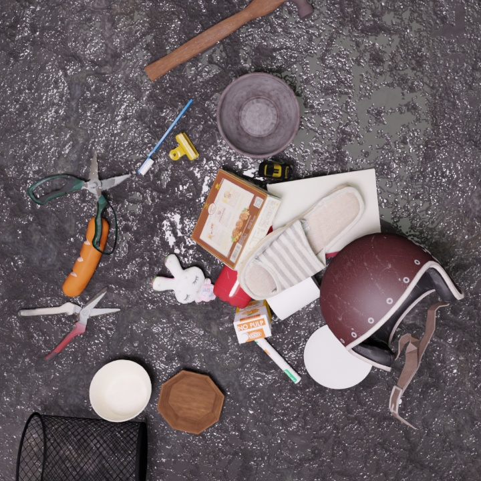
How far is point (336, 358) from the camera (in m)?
1.185
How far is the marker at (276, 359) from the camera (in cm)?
119.2
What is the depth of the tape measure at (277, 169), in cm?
110.7
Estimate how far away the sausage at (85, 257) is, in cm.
115.6
